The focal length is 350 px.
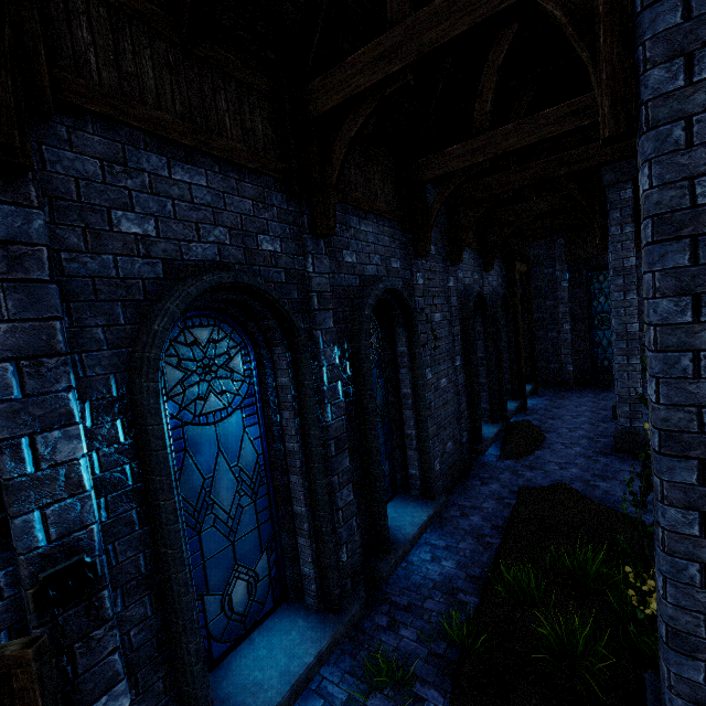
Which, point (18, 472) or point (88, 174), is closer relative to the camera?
point (18, 472)

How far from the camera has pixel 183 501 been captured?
138 inches

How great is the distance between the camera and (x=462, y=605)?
16.5ft

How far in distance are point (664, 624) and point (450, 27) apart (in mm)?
5411

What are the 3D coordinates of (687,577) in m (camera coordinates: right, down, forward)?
(2.53, 1.70, 2.67)

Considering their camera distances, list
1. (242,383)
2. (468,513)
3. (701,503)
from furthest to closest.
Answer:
(468,513) > (242,383) > (701,503)

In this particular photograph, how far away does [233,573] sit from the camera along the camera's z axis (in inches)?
154

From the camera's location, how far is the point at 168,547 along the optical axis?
9.07 ft

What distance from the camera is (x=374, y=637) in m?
4.66

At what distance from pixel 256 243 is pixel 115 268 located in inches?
58.5

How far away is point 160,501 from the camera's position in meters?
2.74

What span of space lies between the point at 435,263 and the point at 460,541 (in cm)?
567

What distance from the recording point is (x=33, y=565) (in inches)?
88.2

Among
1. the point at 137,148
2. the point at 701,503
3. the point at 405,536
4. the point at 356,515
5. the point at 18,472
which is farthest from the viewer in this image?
the point at 405,536

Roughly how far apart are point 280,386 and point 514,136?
5.36 m

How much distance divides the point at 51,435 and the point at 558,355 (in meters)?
18.6

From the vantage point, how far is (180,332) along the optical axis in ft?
11.7

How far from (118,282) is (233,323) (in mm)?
1393

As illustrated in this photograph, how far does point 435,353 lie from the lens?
7762mm

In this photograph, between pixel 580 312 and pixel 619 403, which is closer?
pixel 619 403

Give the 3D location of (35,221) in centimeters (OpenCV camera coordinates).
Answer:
(-208, -87, 232)

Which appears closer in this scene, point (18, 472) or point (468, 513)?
point (18, 472)

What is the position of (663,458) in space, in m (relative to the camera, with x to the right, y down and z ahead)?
(2.36, 0.80, 2.68)
